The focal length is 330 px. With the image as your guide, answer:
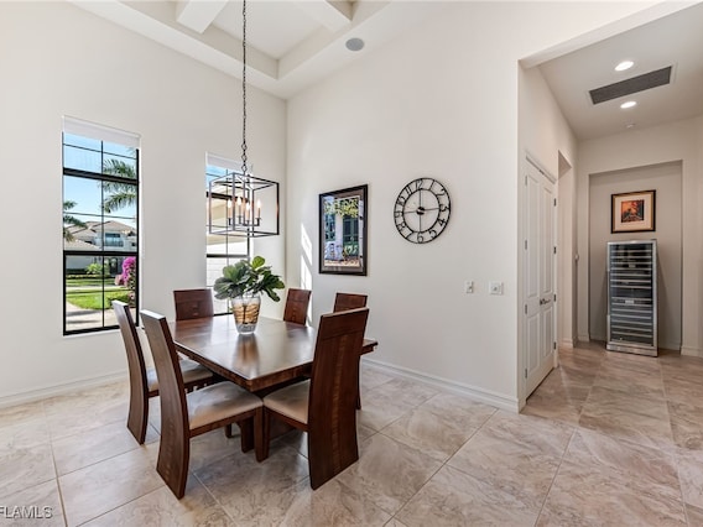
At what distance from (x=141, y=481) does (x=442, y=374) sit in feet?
8.50

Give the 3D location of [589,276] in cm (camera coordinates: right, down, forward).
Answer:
(406, 22, 543)

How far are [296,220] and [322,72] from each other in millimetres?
2092

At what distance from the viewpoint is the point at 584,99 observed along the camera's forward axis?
3.98m

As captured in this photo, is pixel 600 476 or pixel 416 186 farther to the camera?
pixel 416 186

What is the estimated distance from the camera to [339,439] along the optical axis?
2.06m

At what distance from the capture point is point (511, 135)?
287cm

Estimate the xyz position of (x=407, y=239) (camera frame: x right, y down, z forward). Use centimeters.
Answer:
(64, -27, 365)

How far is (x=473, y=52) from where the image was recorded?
3.12m

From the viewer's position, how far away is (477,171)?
310 cm

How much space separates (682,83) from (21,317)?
7.26m

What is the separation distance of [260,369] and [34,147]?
130 inches

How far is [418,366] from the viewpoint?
11.7ft

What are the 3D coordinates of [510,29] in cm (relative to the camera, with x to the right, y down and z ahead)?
(143, -209, 288)

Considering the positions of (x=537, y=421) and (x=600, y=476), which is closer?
(x=600, y=476)

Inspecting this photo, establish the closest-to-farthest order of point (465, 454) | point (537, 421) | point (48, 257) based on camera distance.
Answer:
point (465, 454)
point (537, 421)
point (48, 257)

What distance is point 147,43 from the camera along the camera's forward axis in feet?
12.7

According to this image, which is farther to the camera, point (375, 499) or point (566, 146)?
point (566, 146)

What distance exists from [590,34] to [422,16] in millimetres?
1655

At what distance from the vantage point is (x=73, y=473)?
2100mm

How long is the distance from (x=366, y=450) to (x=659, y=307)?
17.5 feet

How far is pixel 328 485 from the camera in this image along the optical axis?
76.1 inches

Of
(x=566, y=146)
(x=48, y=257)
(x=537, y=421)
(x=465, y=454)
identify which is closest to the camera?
(x=465, y=454)
